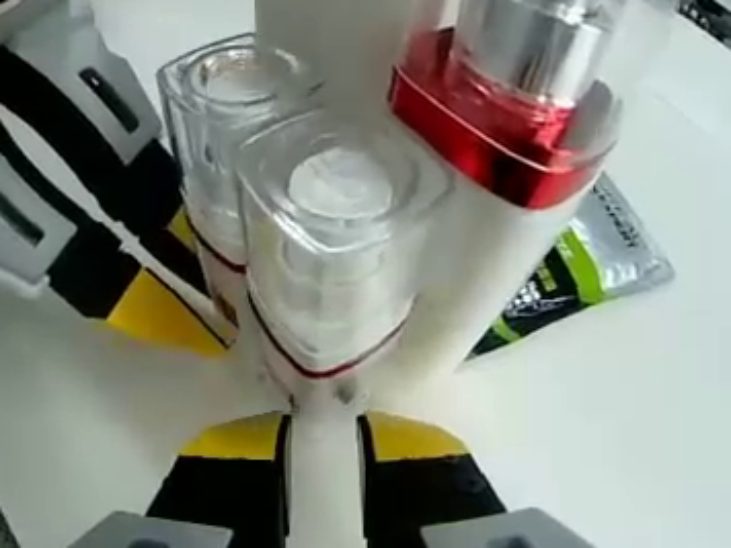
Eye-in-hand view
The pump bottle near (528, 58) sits 0.06 meters from the camera.
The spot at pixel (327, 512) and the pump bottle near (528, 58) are 0.15 meters apart.
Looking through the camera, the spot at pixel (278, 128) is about 0.07 meters away.
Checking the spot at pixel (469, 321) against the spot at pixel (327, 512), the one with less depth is the spot at pixel (469, 321).
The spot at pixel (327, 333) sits 0.08 meters from the camera.
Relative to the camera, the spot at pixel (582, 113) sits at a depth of 0.06 meters.
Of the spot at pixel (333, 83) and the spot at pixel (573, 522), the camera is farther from the spot at pixel (573, 522).
